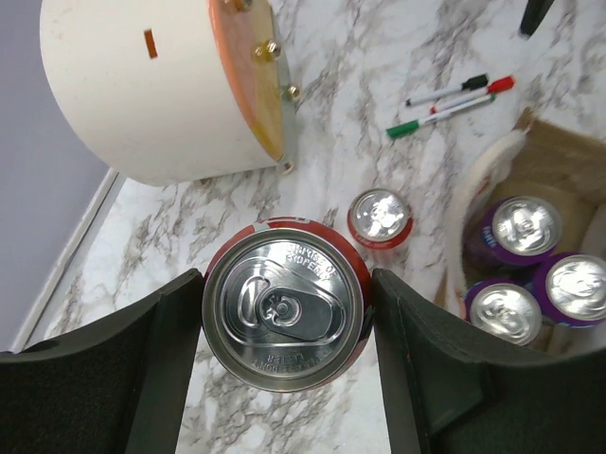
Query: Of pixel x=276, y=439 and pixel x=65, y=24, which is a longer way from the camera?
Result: pixel x=276, y=439
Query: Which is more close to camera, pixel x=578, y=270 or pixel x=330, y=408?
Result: pixel x=578, y=270
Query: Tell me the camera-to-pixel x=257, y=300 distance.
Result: 12.3cm
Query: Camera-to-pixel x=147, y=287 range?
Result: 52.5cm
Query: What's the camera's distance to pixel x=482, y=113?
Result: 47.1cm
